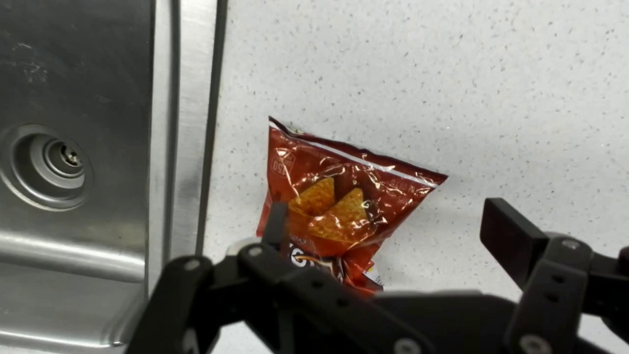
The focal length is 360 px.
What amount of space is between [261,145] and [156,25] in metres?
0.11

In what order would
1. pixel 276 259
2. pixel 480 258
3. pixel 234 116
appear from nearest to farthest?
pixel 276 259 < pixel 234 116 < pixel 480 258

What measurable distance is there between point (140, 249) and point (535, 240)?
1.552 ft

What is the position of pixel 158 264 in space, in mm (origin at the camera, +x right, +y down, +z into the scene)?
(-151, 86, 339)

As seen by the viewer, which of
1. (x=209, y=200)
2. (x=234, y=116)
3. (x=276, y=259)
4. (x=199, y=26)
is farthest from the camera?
(x=209, y=200)

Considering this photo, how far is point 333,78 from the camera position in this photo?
0.881 feet

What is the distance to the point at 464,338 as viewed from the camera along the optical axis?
7.9 centimetres

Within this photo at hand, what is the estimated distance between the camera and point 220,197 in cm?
31.0

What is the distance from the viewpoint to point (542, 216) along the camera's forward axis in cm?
31.6

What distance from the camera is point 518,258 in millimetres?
132

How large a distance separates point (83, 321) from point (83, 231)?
4.76 inches

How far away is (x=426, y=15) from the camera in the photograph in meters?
0.25

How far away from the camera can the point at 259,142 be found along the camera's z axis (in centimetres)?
28.9

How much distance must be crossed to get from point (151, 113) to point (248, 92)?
79 millimetres

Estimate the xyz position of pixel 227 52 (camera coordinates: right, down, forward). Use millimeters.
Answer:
(-66, -88, 262)

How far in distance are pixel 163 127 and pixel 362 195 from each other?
0.17 meters

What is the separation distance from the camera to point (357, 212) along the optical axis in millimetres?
256

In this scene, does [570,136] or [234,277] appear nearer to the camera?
[234,277]

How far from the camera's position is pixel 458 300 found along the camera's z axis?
9.1cm

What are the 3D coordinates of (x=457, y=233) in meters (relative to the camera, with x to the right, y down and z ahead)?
(0.126, 0.055, 0.324)

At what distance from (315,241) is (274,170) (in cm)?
5.9

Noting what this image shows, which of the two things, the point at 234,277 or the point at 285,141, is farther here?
the point at 285,141

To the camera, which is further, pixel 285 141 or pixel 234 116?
pixel 234 116
